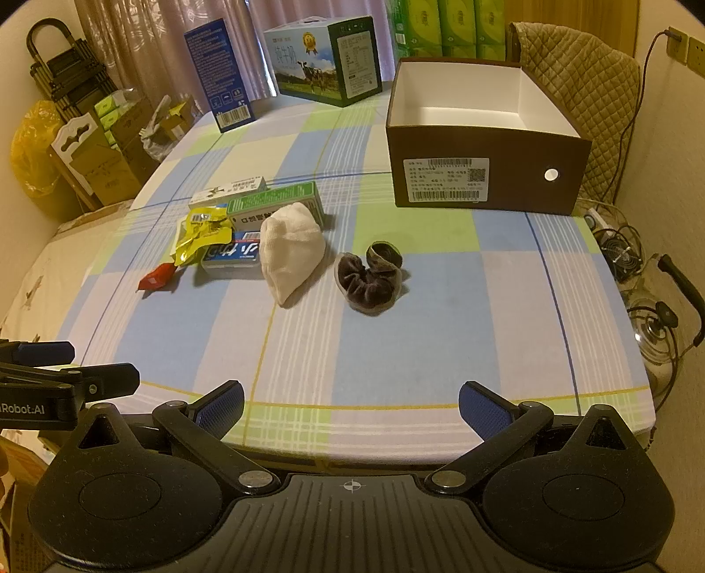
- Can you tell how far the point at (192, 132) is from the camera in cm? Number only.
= 69.2
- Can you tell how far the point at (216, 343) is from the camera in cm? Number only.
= 32.4
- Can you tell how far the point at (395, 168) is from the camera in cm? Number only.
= 34.9
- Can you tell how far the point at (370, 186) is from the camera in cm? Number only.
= 43.2
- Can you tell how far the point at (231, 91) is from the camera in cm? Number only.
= 56.6
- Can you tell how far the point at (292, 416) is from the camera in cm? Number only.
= 26.9
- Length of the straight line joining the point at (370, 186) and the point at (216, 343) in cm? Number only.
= 28.4
